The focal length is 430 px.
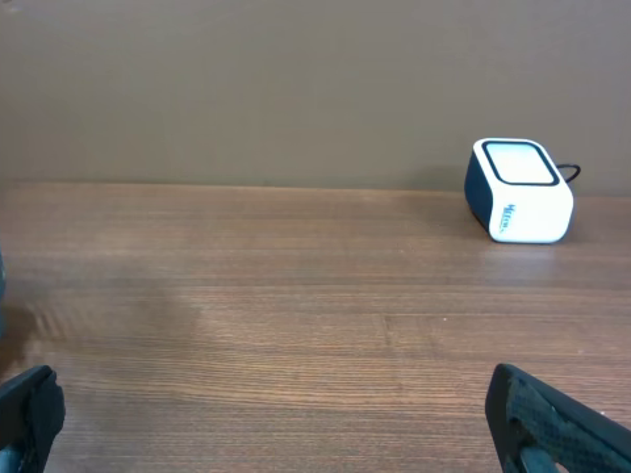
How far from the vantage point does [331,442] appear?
0.274 m

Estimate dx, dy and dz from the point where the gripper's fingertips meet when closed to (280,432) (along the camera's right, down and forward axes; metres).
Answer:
(-0.013, 0.094, 0.181)

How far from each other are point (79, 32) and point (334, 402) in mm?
545

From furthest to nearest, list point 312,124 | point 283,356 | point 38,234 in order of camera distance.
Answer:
1. point 312,124
2. point 38,234
3. point 283,356

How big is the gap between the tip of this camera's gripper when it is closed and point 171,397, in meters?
0.232

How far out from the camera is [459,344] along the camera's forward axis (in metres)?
0.359

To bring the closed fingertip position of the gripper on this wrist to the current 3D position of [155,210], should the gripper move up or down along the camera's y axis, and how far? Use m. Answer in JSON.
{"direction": "up", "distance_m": 0.067}

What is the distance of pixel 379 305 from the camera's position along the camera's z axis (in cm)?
39.8

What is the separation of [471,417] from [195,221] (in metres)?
0.364

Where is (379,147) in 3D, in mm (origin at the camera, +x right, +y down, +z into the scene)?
(88, -125, 615)

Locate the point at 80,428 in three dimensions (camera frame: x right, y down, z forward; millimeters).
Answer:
(-153, 126, 264)

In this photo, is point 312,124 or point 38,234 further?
point 312,124

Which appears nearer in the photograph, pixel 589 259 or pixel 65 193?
pixel 589 259

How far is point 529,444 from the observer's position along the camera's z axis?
0.086m

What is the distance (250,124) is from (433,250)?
0.299m

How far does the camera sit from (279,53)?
54.7 cm

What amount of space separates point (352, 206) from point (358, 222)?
0.042 m

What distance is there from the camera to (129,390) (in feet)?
0.962

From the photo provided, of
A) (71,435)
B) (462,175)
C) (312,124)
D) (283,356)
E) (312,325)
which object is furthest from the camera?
(462,175)

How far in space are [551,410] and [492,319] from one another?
0.335 meters

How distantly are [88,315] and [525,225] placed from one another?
46.2 cm

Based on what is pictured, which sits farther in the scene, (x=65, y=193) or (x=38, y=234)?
(x=65, y=193)

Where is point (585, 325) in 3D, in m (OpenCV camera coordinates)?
(0.234, 0.077, 0.392)

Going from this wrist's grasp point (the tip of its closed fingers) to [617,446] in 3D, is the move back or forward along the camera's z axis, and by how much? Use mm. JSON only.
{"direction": "back", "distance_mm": 29}

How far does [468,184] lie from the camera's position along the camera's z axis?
566mm

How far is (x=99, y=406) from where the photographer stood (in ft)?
0.916

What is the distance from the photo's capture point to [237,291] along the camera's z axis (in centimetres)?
40.2
